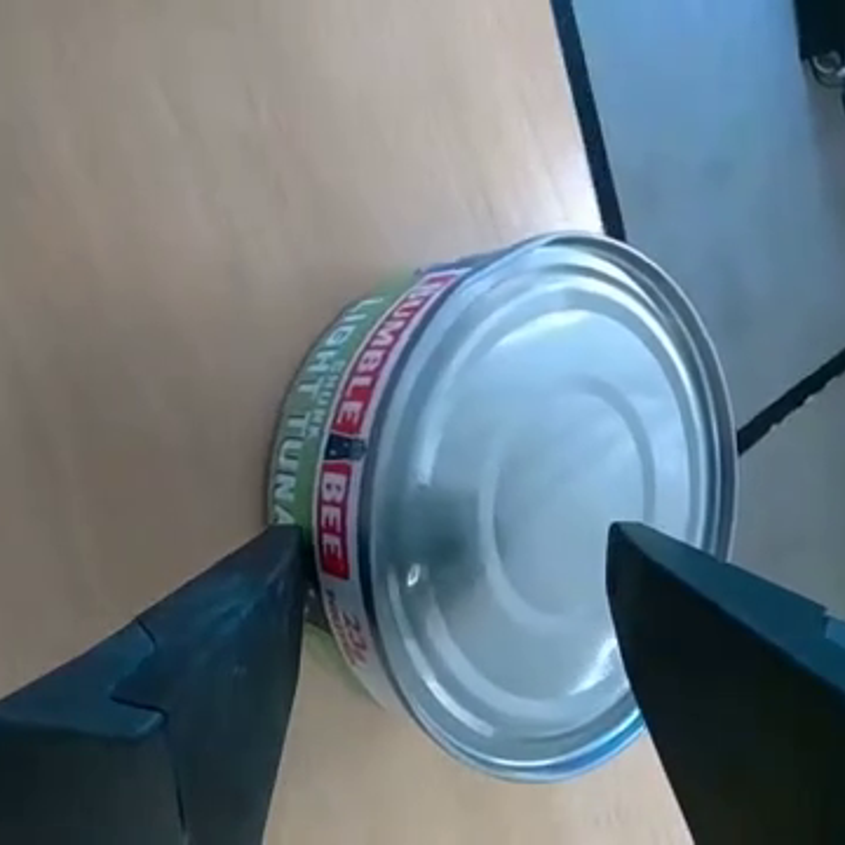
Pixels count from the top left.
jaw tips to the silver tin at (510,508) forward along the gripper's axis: 12mm
